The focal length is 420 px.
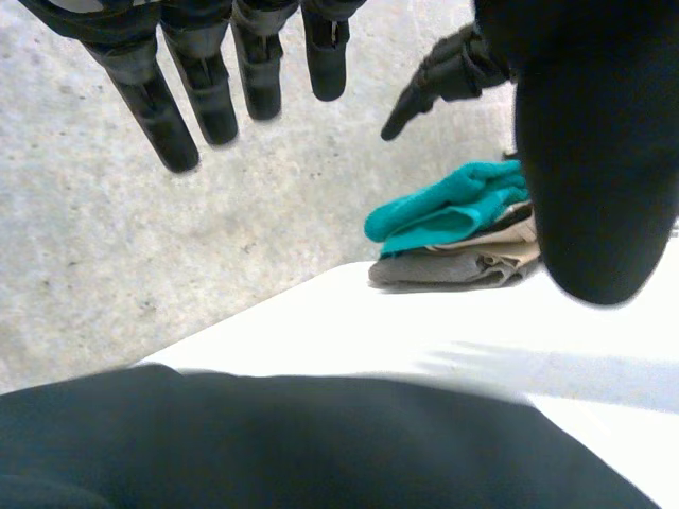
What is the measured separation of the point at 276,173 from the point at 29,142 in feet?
1.324

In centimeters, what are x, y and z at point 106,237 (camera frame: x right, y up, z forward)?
(-34.3, 3.1, 60.7)

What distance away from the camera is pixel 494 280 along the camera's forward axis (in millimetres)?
532

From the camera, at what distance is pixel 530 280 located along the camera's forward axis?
52.5cm

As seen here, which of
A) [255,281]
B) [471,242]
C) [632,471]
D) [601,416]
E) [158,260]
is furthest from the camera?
[255,281]

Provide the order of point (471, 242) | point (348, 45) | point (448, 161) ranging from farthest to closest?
point (448, 161) → point (348, 45) → point (471, 242)

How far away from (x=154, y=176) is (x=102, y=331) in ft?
0.816

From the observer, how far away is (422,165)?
3.967 feet

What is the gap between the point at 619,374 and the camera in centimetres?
29.9

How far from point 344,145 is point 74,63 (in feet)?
1.794

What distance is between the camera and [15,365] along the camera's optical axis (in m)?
0.525

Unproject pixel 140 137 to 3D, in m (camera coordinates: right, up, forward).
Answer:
(-0.312, 0.189, 0.646)

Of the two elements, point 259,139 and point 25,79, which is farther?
point 259,139

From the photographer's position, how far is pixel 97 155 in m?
0.602

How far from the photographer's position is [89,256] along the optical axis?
0.590m

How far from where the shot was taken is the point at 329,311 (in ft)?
2.021

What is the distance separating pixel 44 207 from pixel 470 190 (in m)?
0.555

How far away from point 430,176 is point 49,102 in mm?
945

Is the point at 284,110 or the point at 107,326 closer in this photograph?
the point at 107,326

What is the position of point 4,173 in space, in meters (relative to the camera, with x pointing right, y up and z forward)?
(-0.428, 0.108, 0.526)

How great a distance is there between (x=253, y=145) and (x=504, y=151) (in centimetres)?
117.6

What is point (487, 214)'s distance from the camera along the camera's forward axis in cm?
49.2

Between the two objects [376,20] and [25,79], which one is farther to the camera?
[376,20]
